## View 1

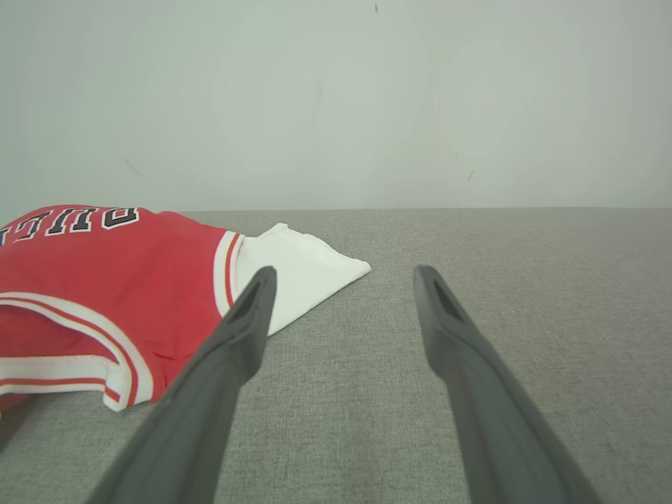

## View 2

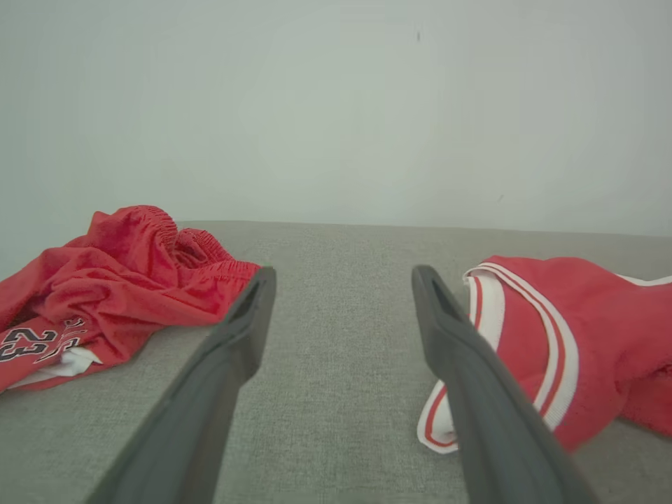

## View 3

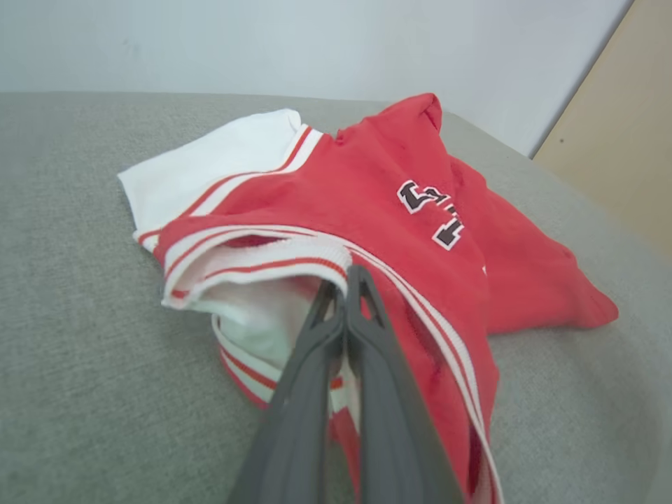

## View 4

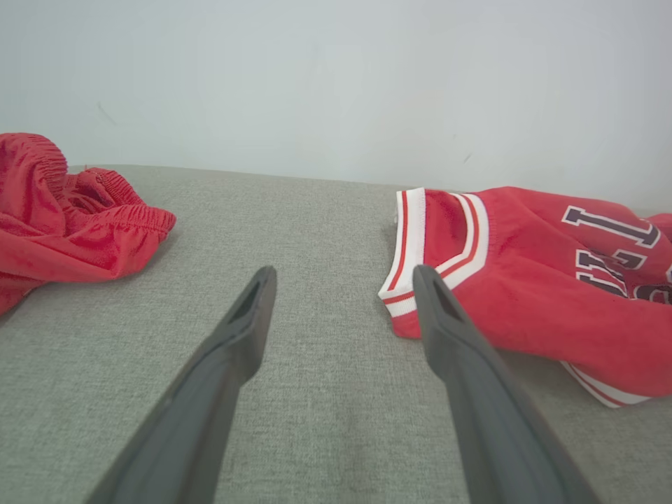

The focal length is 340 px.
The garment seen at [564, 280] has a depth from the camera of 20 cm.
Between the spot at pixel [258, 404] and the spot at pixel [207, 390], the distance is 11 cm.
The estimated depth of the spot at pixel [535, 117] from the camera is 55 cm.
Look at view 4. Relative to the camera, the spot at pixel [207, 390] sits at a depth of 7 cm.
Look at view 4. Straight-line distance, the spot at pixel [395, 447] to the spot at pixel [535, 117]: 59 cm.
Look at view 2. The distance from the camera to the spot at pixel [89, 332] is 24 cm.
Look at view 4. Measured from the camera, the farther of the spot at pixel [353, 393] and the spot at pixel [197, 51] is the spot at pixel [197, 51].
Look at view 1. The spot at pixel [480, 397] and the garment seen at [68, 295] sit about 25 cm from each other.
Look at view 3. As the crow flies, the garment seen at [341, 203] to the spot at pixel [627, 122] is 114 cm.
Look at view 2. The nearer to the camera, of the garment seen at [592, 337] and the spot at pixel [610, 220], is the garment seen at [592, 337].
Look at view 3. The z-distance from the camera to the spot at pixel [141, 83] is 46 cm.
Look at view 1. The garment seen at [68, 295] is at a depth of 21 cm.
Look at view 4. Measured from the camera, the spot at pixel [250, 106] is 53 cm away.
